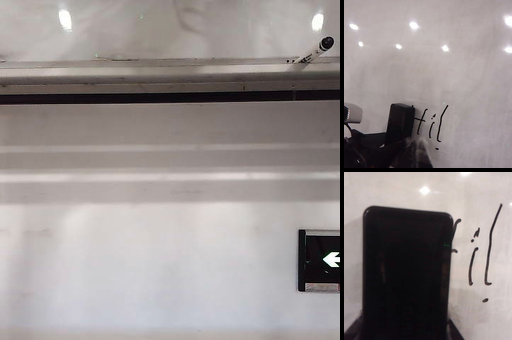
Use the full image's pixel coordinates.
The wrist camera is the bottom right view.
Along the camera's viewing axis, pixel [486, 286] is 14.6 centimetres out.
The depth of pixel [464, 255] is 13.3 centimetres.
The range from the camera to pixel [454, 195] is 12.3 centimetres.
Seen from the camera, pixel [489, 241] lies at a depth of 14.2 centimetres.
The distance from the camera to pixel [486, 189] comes out to 13.5 centimetres.
The direct distance between pixel [486, 232] and pixel [489, 241] works out to 0.9 centimetres.
The depth of pixel [480, 292] is 14.4 centimetres.
